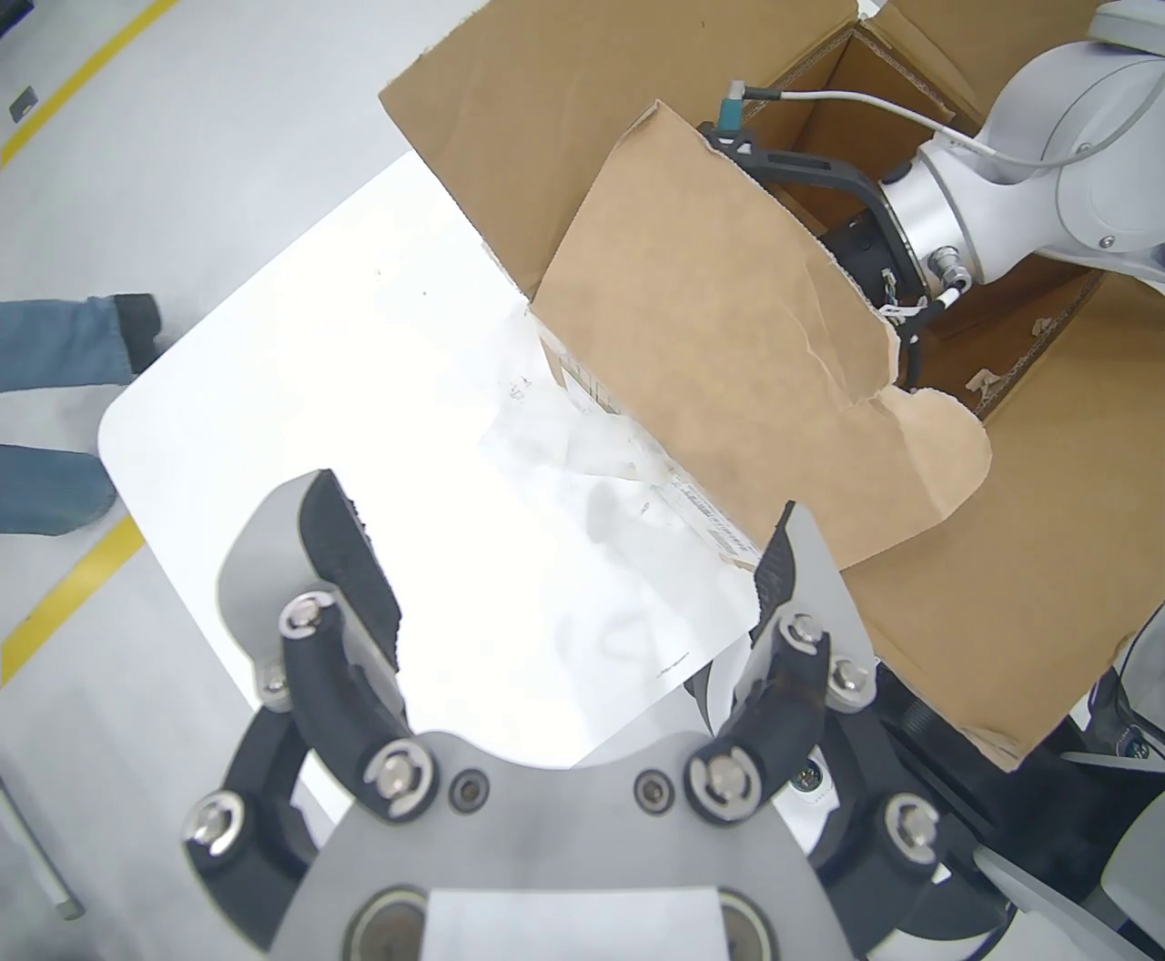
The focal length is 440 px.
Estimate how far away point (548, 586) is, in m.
0.416
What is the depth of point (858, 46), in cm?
26.7
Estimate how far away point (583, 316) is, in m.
0.248
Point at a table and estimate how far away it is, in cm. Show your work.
Position in the image: (364, 365)
Opposite edges: (228, 300), (595, 748)
Size in the image = √((595 - 228)² + (748 - 300)²) = 579 px
True size ≈ 59.9 cm
Depth = focal length × true size / size in the image = 440 × 59.9 / 579 = 45.5 cm
